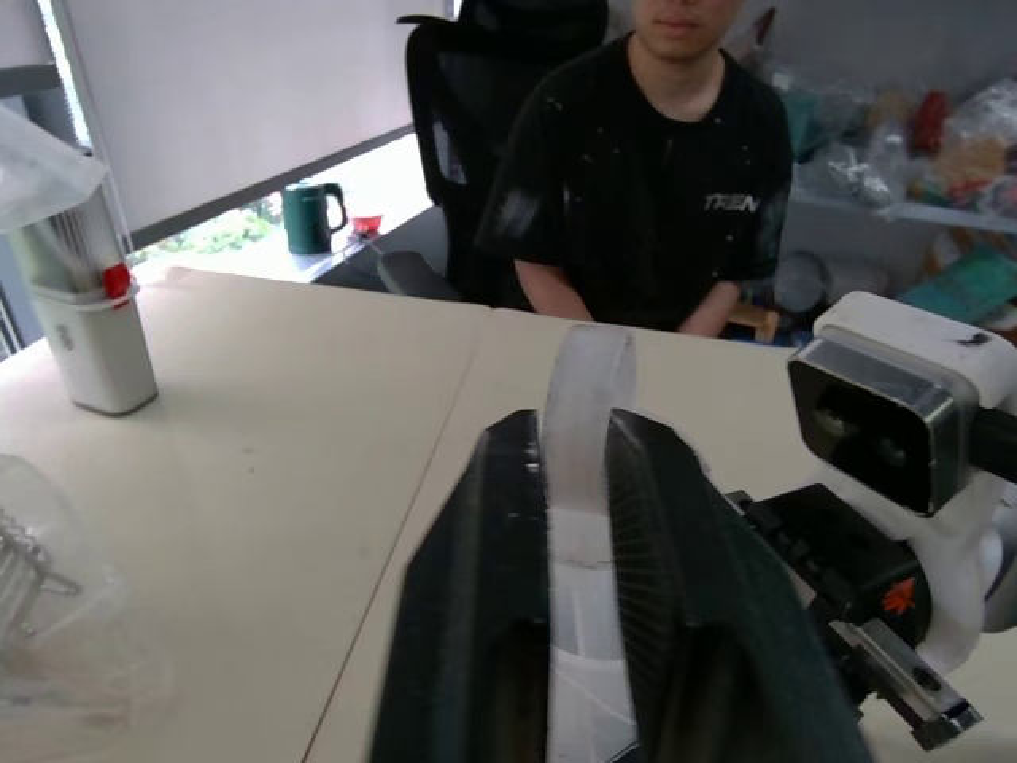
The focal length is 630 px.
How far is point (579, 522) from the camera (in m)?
0.099
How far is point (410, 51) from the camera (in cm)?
106.8
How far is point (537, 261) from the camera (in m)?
0.910
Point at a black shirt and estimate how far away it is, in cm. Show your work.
Pixel: (655, 207)
Opposite edges: (505, 159), (783, 209)
Span in the image = sqrt((783 - 505)^2 + (209 - 159)^2) = 282 px
Actual span: about 40.6 cm
Depth = focal length * actual span / span in the image = 630 * 40.6 / 282 = 90.7 cm
